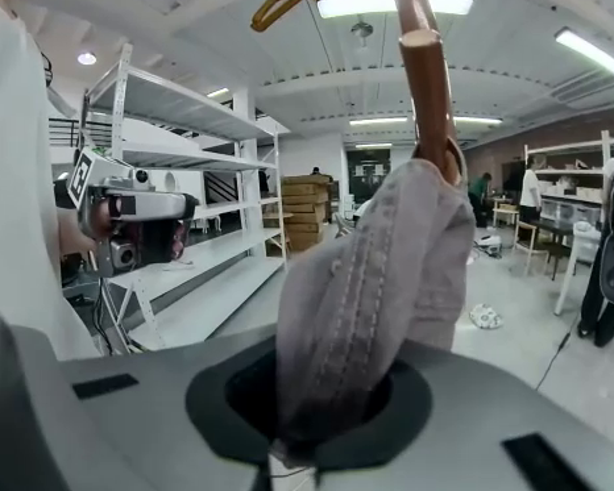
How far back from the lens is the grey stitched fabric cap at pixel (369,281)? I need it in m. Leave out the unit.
0.07
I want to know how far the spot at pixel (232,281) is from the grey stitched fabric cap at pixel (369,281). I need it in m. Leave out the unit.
2.41
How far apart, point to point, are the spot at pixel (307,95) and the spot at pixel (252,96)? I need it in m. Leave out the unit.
1.14
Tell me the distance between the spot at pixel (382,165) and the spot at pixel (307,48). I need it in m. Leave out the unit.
3.61
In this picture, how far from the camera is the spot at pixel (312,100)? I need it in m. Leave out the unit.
3.26
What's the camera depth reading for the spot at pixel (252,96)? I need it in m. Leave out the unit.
2.46
